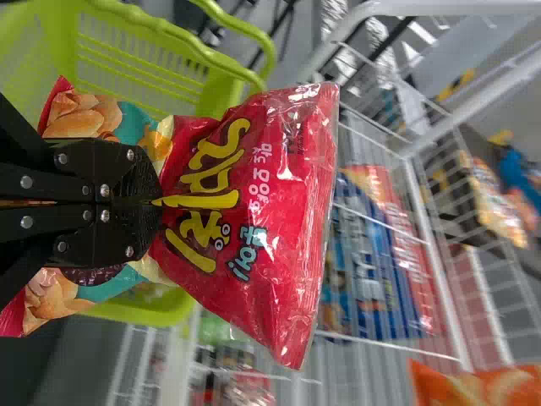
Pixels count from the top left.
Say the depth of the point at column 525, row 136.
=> 170.7 centimeters
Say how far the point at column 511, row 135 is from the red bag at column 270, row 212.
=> 205.3 centimeters
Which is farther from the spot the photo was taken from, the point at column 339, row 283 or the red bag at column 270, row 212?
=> the point at column 339, row 283
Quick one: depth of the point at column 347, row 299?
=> 45.2 centimeters
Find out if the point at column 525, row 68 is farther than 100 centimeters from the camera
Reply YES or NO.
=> NO
